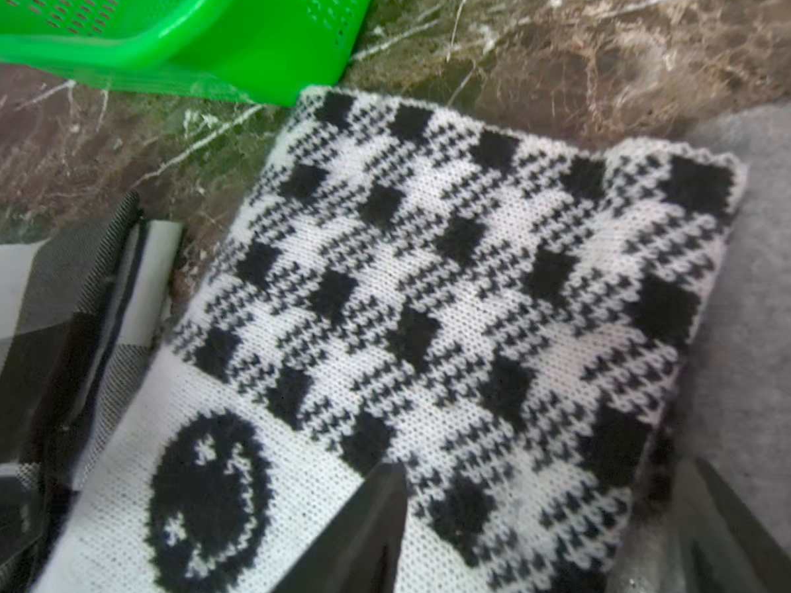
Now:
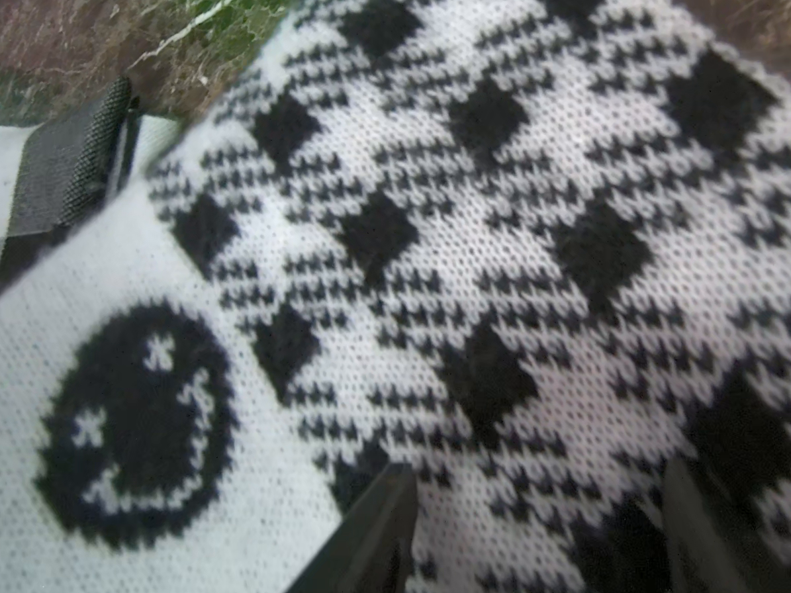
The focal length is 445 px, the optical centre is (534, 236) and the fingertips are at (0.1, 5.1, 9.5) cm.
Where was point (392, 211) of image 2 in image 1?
[338, 276]
